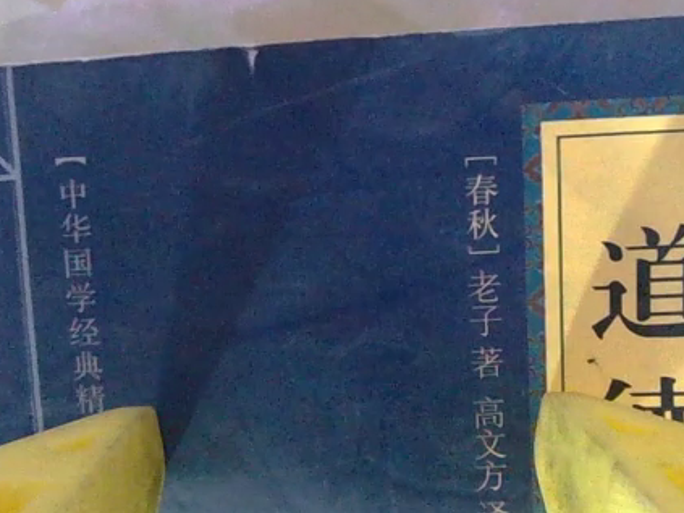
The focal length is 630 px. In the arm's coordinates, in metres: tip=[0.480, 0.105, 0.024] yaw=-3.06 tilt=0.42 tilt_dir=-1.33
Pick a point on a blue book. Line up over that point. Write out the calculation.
Blue book: at (337, 251)
Where the gripper would land: (349, 421)
Offset right in the picture: about -0.001 m
Offset up in the picture: about 0.026 m
Picture right, in the arm's axes = (cos(yaw), sin(yaw)) = (cos(-3.06), sin(-3.06)) = (-0.997, -0.082)
Picture up, in the arm's axes = (-sin(yaw), cos(yaw)) = (0.082, -0.997)
Move = offset right * picture right + offset up * picture up = -0.001 * (-0.997, -0.082) + 0.026 * (0.082, -0.997) = (0.003, -0.026) m
Target = tip + move = (0.480, 0.105) + (0.003, -0.026) = (0.483, 0.079) m
Distance to move = sqrt(0.003^2 + (-0.026)^2) = 0.026 m
Lined up before the move (within 0.02 m)? 0.026 >= 0.02, so no
